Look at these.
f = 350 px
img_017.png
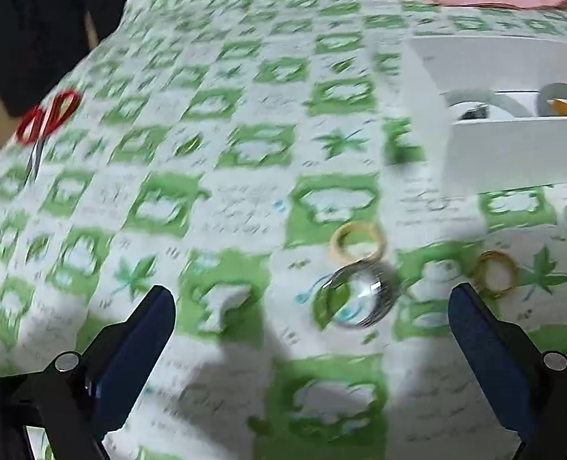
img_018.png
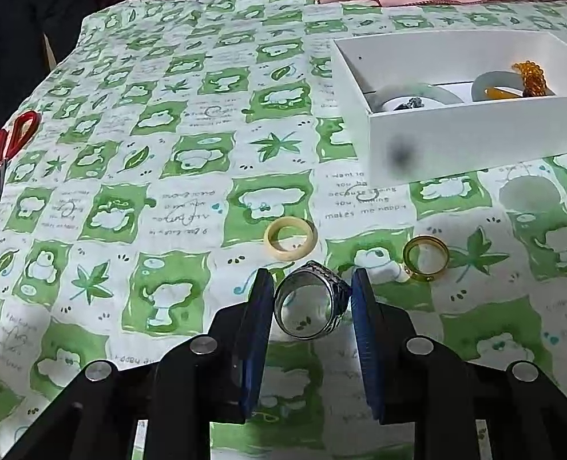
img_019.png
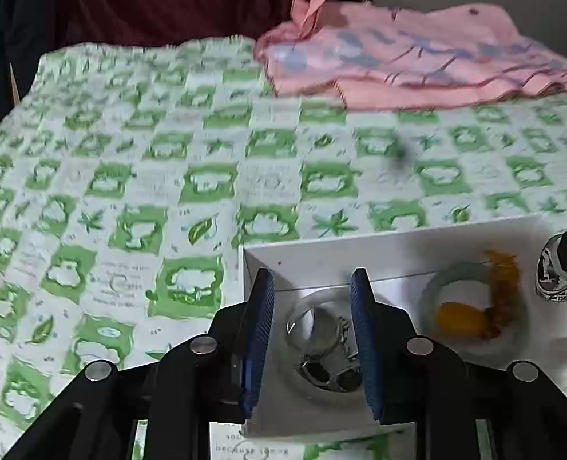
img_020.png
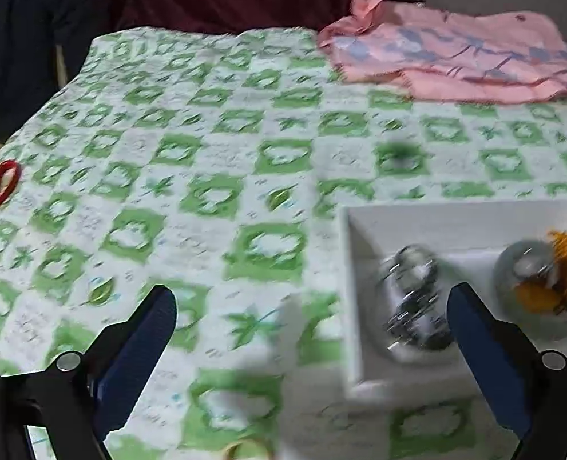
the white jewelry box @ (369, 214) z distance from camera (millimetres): 178
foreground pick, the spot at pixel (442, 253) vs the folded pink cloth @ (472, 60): spot at pixel (442, 253)
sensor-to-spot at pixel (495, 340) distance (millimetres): 77
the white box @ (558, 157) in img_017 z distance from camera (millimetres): 134
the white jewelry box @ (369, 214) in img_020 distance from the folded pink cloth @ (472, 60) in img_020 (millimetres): 336
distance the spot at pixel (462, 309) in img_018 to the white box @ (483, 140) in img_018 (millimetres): 88
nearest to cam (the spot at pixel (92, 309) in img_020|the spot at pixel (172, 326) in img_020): spot at pixel (172, 326) in img_020
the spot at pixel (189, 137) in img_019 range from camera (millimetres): 313
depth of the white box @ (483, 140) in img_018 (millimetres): 155
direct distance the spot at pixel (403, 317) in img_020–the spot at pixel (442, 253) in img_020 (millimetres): 53
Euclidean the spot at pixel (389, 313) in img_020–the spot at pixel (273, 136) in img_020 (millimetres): 182
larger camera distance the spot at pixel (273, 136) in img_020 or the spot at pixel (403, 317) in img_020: spot at pixel (273, 136) in img_020
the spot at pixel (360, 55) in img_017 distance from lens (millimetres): 257
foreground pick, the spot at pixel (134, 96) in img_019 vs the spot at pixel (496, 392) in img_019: spot at pixel (496, 392) in img_019
